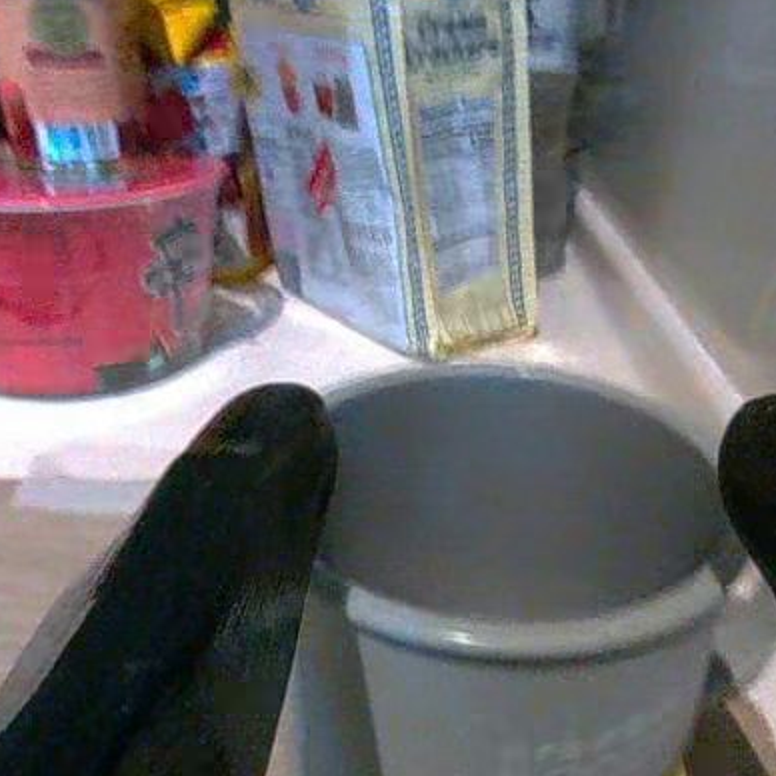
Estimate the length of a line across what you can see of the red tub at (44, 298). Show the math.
Actual span ≈ 8.3 cm
Opposite edges: (43, 395), (46, 185)
Span in the image = √((46 - 43)² + (395 - 185)²) = 210 px
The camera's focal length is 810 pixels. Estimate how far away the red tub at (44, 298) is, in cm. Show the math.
Distance from the camera = focal length · actual span / span in the image = 810 · 8.3 / 210 = 32.0 cm
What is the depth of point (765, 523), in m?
0.094
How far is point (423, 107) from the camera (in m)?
0.324
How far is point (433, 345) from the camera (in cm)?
36.5
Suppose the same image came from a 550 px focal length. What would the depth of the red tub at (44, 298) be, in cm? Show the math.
Distance from the camera = focal length · actual span / span in the image = 550 · 8.3 / 210 = 21.7 cm
